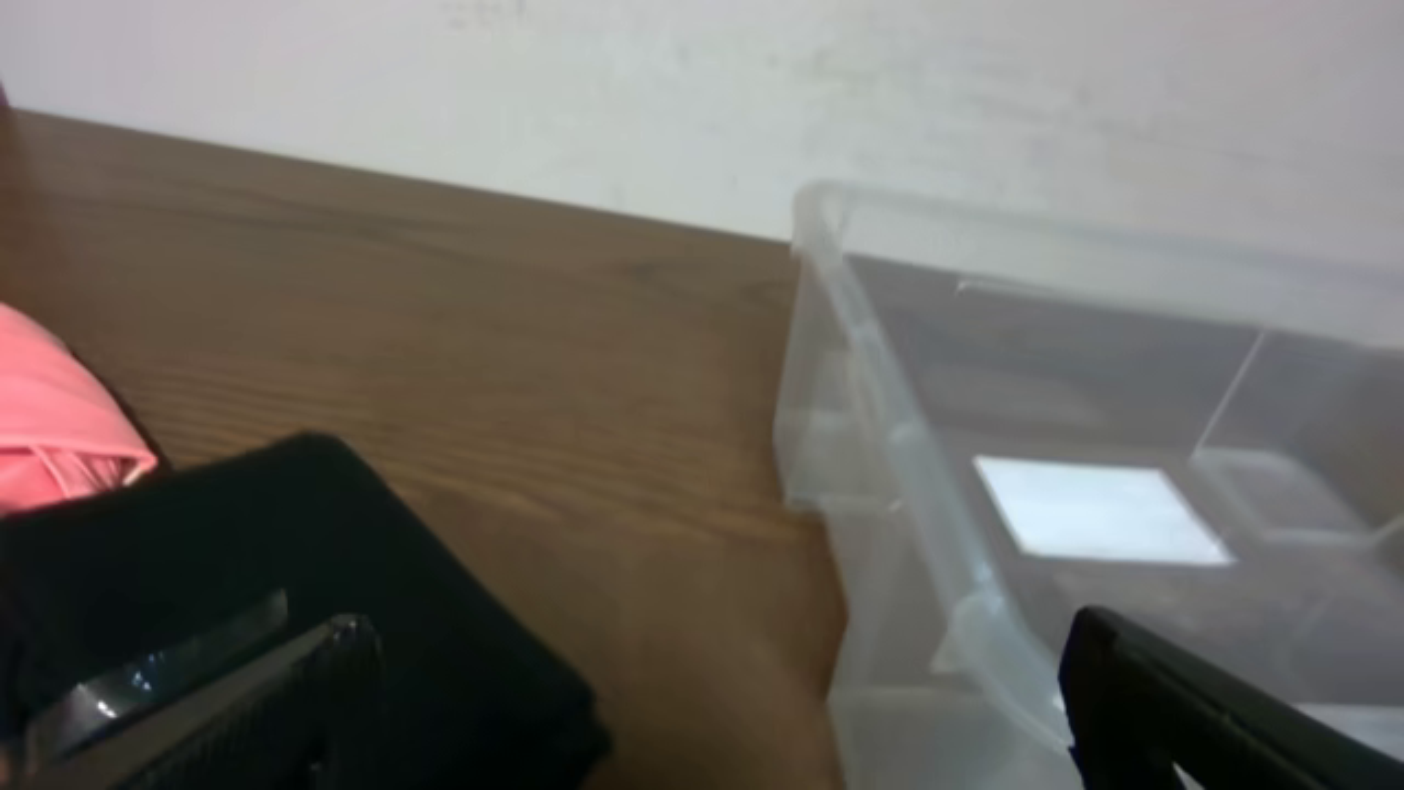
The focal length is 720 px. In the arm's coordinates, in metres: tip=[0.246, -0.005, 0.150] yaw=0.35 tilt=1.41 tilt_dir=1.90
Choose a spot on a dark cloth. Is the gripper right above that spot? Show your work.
Dark cloth: at (134, 567)
Where the gripper would land: below the picture
Error right in the picture ≈ -0.155 m
Error up in the picture ≈ 0.084 m
Picture right, in the arm's axes = (cos(yaw), sin(yaw)) = (cos(0.35), sin(0.35)) = (0.939, 0.343)
Picture up, in the arm's axes = (-sin(yaw), cos(yaw)) = (-0.343, 0.939)
Move = error right * picture right + error up * picture up = -0.155 * (0.939, 0.343) + 0.084 * (-0.343, 0.939) = (-0.174, 0.026) m
Target = tip + move = (0.246, -0.005) + (-0.174, 0.026) = (0.072, 0.021) m
Length of the move = sqrt((-0.174)^2 + 0.026^2) = 0.176 m
Lined up (within 0.02 m)? 0.176 >= 0.02, so no
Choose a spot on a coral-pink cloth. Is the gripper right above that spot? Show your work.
Coral-pink cloth: at (75, 453)
Where the gripper would land: below the picture
Error right in the picture ≈ -0.219 m
Error up in the picture ≈ 0.146 m
Picture right, in the arm's axes = (cos(yaw), sin(yaw)) = (cos(0.35), sin(0.35)) = (0.939, 0.343)
Picture up, in the arm's axes = (-sin(yaw), cos(yaw)) = (-0.343, 0.939)
Move = error right * picture right + error up * picture up = -0.219 * (0.939, 0.343) + 0.146 * (-0.343, 0.939) = (-0.256, 0.062) m
Target = tip + move = (0.246, -0.005) + (-0.256, 0.062) = (-0.010, 0.057) m
Length of the move = sqrt((-0.256)^2 + 0.062^2) = 0.263 m
Lined up (within 0.02 m)? 0.263 >= 0.02, so no
